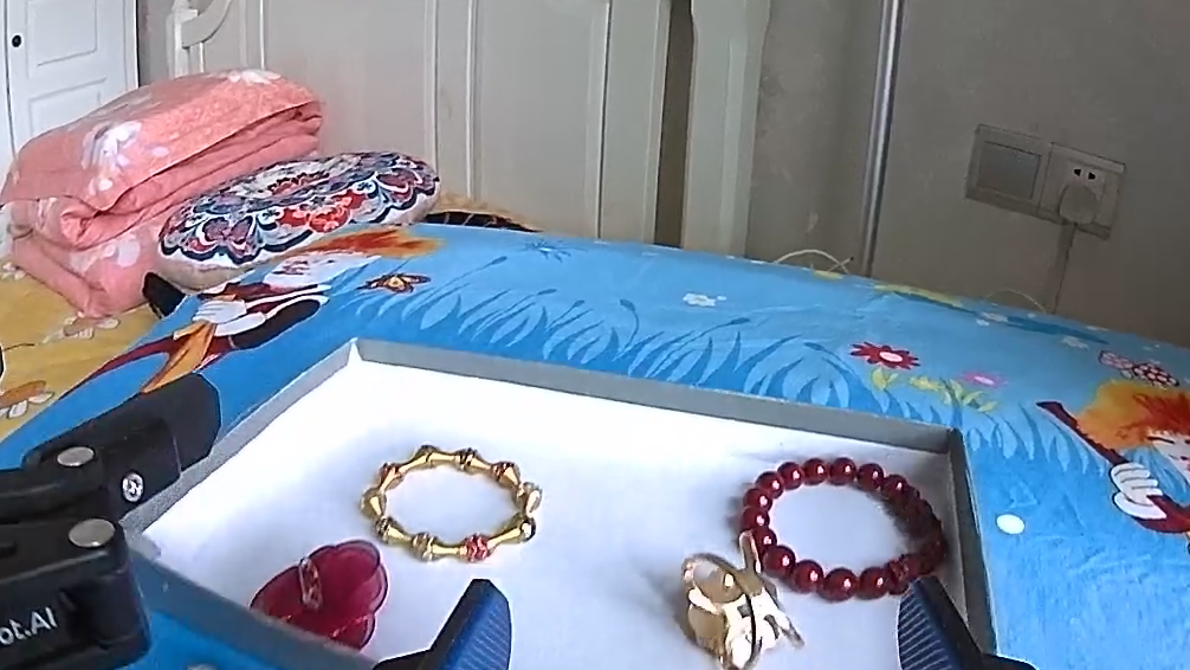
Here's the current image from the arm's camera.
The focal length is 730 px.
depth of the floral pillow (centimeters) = 68
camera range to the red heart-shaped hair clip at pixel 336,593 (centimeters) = 20
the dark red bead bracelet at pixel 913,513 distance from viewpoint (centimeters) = 28
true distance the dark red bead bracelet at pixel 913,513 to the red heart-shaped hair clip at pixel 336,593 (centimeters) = 21
